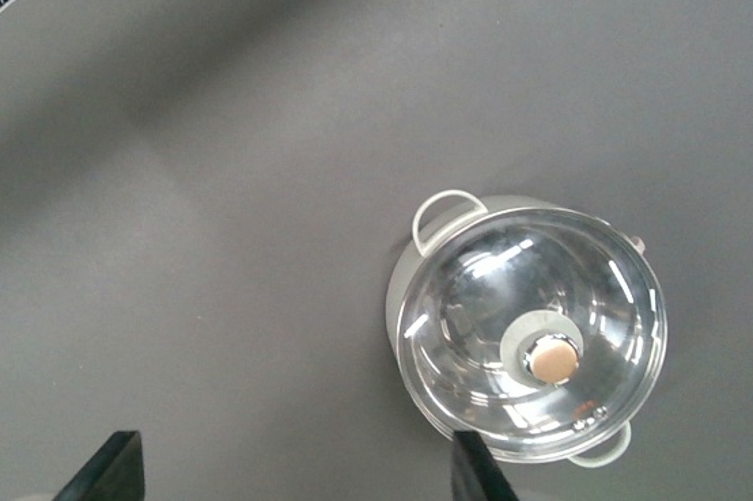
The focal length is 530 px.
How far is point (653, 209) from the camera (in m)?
0.58
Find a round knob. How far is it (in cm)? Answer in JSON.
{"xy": [552, 357], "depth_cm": 41.4}
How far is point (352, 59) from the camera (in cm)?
56.8
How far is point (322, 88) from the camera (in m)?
0.57
